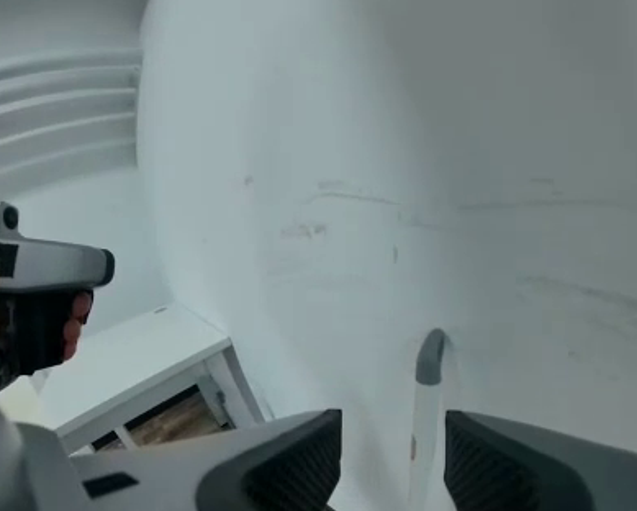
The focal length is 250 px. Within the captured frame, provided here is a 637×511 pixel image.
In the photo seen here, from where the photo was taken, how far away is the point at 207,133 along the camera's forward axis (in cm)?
44.9

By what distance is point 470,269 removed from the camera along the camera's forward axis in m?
0.152

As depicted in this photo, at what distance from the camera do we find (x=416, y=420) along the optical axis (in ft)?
0.720

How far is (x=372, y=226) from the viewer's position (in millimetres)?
212

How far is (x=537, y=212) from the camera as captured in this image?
111 millimetres

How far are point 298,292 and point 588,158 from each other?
31.5cm

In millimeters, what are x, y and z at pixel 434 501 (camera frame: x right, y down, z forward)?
(142, 353, 225)

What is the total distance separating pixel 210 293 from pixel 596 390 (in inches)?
29.58

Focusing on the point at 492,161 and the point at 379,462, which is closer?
the point at 492,161

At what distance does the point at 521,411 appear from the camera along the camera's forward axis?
0.432 ft

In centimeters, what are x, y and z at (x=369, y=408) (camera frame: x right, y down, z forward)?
(5.7, 19.7, 27.9)

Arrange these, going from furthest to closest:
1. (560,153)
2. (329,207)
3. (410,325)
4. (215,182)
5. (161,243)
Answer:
(161,243) > (215,182) > (329,207) > (410,325) > (560,153)

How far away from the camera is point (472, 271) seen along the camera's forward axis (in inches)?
5.95

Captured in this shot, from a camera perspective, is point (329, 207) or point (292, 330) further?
point (292, 330)

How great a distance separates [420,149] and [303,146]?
132mm

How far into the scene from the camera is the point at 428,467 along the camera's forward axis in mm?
220

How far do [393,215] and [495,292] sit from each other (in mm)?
99

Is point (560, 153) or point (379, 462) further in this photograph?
point (379, 462)

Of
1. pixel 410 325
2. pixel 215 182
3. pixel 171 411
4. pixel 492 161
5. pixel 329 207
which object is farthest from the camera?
pixel 171 411

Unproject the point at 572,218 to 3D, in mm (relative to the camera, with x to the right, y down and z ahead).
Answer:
(143, -27, 96)

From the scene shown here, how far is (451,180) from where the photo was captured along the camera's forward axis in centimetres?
15.1

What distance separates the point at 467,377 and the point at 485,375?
1.7cm

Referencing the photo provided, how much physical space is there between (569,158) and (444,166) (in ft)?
0.263
